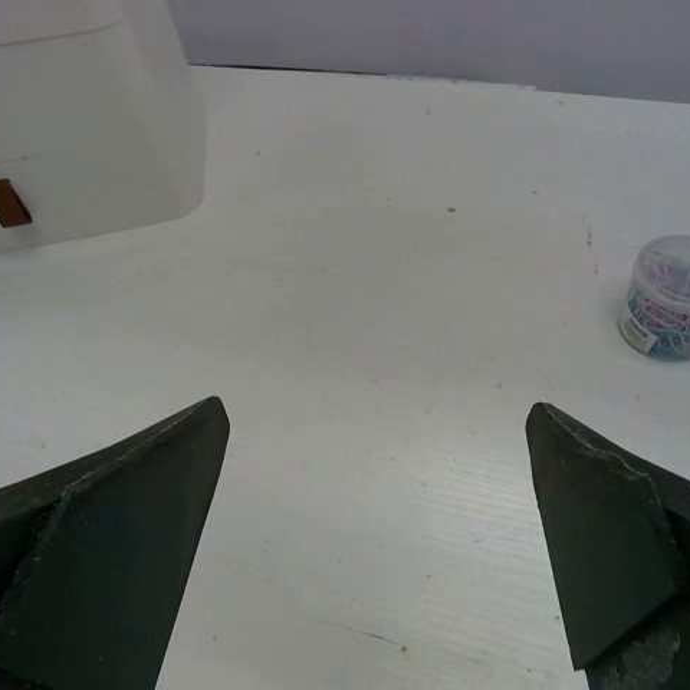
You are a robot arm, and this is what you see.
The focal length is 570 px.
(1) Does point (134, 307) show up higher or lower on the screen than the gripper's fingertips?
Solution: Higher
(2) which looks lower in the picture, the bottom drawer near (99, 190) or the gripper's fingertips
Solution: The gripper's fingertips
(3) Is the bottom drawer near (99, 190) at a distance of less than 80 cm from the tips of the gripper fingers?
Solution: Yes
